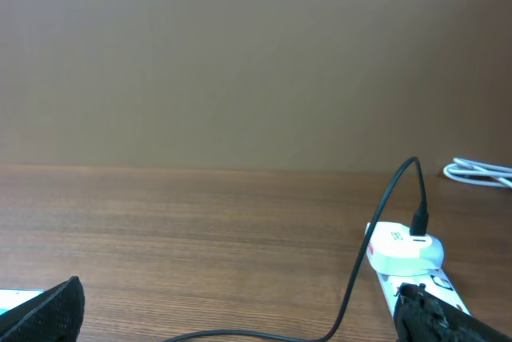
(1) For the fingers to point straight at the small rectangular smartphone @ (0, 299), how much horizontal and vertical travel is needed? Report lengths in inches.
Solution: 10.1 to the left / 7.3 down
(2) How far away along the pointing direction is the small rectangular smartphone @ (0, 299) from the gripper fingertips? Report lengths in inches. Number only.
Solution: 7.2
